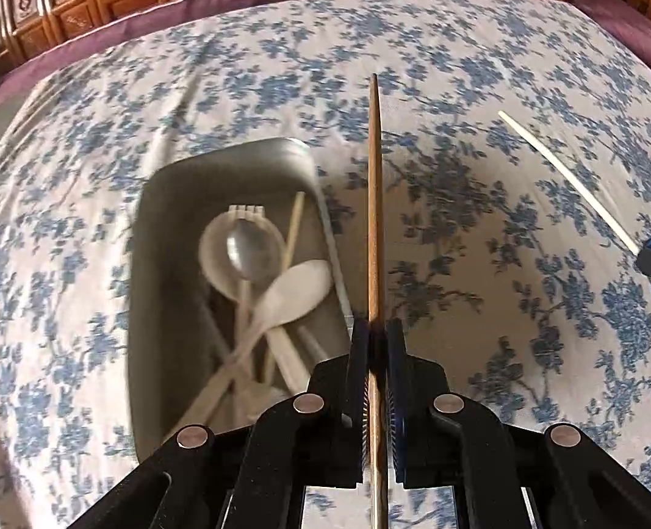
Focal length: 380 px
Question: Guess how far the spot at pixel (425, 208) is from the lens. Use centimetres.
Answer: 26.6 cm

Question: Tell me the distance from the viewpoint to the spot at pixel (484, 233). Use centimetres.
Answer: 25.0 cm

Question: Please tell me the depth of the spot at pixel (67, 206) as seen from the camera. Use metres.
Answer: 0.309 m

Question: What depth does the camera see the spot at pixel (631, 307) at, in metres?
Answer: 0.205 m

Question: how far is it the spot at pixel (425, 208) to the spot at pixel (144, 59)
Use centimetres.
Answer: 47.1 cm

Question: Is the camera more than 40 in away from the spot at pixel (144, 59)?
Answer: no

